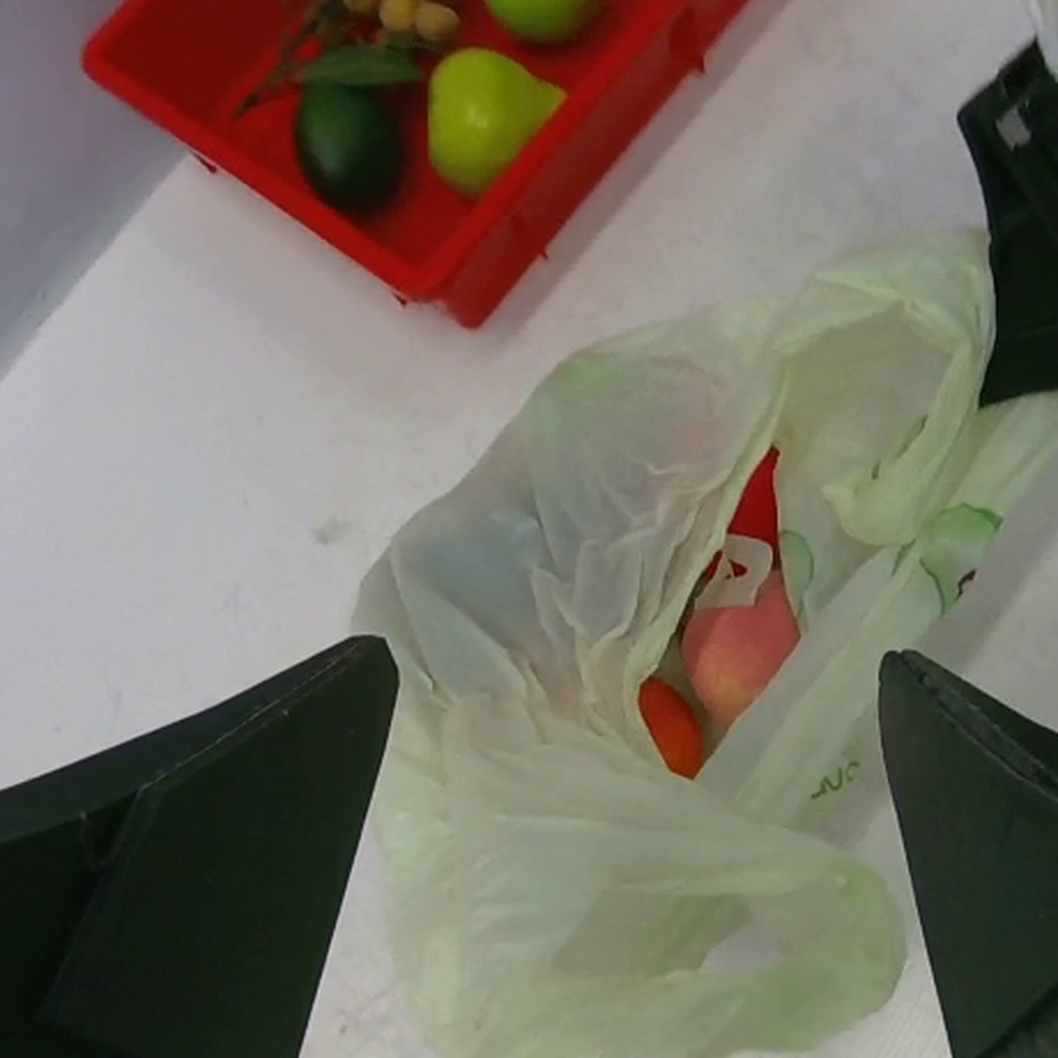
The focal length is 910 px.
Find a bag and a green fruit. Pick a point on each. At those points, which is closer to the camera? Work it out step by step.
Bag: pixel (884, 493), depth ≈ 32.4 cm
Green fruit: pixel (491, 104), depth ≈ 46.8 cm
Comparison: 32.4 < 46.8
Answer: bag
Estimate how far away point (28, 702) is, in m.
0.51
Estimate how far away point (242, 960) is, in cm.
10.0
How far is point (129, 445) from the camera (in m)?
0.54
